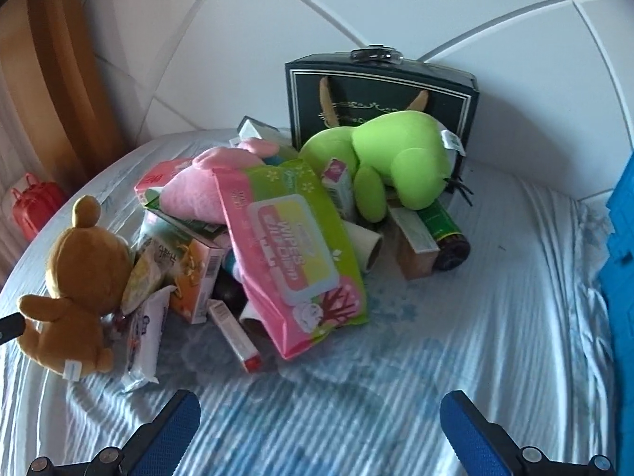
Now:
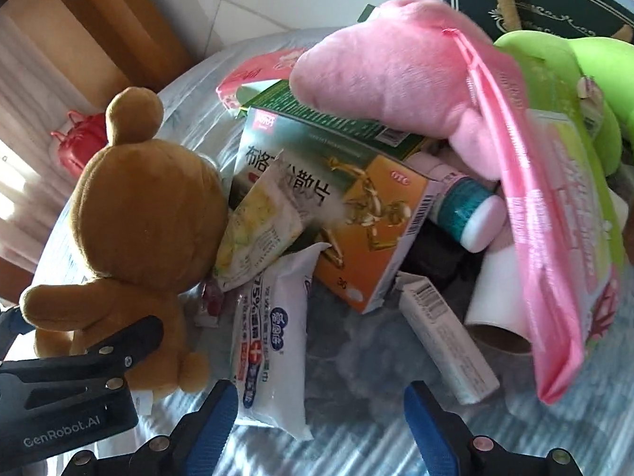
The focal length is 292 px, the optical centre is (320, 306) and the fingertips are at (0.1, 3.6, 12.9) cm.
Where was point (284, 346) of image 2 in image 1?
[146, 333]
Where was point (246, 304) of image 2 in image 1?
[135, 320]
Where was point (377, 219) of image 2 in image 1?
[193, 271]
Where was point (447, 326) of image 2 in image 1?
[229, 323]
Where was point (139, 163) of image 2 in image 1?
[87, 238]
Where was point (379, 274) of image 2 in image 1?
[195, 300]
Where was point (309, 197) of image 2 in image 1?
[167, 262]
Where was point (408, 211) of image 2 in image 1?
[204, 265]
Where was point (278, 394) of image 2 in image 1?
[142, 359]
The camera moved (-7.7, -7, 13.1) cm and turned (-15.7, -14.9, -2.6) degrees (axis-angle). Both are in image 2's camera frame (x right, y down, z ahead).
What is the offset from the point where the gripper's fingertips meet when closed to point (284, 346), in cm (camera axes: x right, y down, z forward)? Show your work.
Same point in image 1: (146, 333)
Lens distortion: noticeable, but triangulation still works here
Corrected for the turn = (146, 333) rotated by (15.7, 14.9, 2.6) degrees = (236, 248)
Shift in y = 248 - 346 = -98 px
Pixels from centre = 248 - 306 = -58 px
Depth = (focal length * move down - pixels from centre * move ahead) / shift = (292 * (-7) - (-58) * 13.1) / (-98) = (-2044 - (-759.8)) / (-98) = -1284.2 / (-98) = 13.1 cm
Right of the camera = (x - centre x) * depth / focal length = (284 - 320) * 13.1 / 292 = -1.6 cm
Down from the camera = (y - centre y) * depth / focal length = (346 - 306) * 13.1 / 292 = 1.8 cm
From the fingertips = (right, down, depth) - fingertips = (-1.6, 1.8, 13.1) - (0.1, 3.6, 12.9) = (-1.7, -1.8, 0.2) cm
Between the fingers? maybe
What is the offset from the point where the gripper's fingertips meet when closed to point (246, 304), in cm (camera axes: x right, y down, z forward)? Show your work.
Same point in image 1: (135, 320)
Lens distortion: noticeable, but triangulation still works here
Corrected for the turn = (135, 320) rotated by (15.7, 14.9, 2.6) degrees = (226, 235)
Shift in y = 235 - 304 = -69 px
Pixels from centre = 235 - 306 = -71 px
Depth = (focal length * move down - pixels from centre * move ahead) / shift = (292 * (-7) - (-71) * 13.1) / (-69) = (-2044 - (-930.1)) / (-69) = -1113.9 / (-69) = 16.1 cm
Right of the camera = (x - centre x) * depth / focal length = (246 - 320) * 16.1 / 292 = -4.1 cm
Down from the camera = (y - centre y) * depth / focal length = (304 - 306) * 16.1 / 292 = -0.1 cm
From the fingertips = (right, down, depth) - fingertips = (-4.1, -0.1, 16.1) - (0.1, 3.6, 12.9) = (-4.2, -3.7, 3.2) cm
Between the fingers? no
